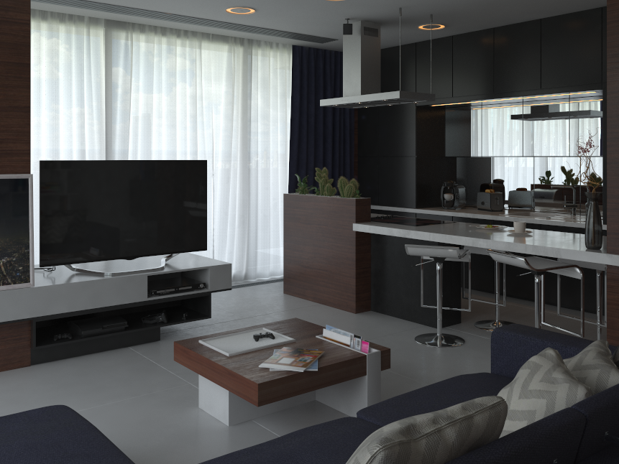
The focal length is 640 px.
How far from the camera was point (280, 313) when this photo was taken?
17.9 ft

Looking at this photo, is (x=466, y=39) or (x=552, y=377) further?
(x=466, y=39)

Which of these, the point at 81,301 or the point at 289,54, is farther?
the point at 289,54

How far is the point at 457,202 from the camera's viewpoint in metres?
6.69

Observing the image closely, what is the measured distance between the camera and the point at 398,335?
4792 mm

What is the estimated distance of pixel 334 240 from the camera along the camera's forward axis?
219 inches

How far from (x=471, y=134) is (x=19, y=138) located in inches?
179

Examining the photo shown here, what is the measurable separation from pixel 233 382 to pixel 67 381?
1.40 metres

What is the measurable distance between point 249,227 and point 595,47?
376 centimetres

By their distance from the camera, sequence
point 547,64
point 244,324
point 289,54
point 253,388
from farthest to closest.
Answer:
point 289,54
point 547,64
point 244,324
point 253,388

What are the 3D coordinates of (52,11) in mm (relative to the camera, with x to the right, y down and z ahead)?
(-2222, -1899, 5338)

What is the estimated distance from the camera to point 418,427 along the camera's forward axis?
1530 millimetres

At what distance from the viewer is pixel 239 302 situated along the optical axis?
19.2 ft

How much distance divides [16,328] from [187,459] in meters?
1.77

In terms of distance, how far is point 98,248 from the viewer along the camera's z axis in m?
4.46

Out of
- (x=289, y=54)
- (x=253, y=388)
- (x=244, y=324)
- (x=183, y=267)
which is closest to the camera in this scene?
(x=253, y=388)

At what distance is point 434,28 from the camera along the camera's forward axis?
19.3ft

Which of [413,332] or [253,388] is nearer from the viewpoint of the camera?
[253,388]

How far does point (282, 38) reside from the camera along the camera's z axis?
642cm

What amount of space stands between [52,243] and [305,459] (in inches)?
109

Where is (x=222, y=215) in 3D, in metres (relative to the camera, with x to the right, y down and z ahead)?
(-0.89, -0.18, 6.57)

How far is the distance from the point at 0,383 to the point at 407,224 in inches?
121

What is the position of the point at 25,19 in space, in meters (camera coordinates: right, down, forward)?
(-1.77, -1.32, 3.85)
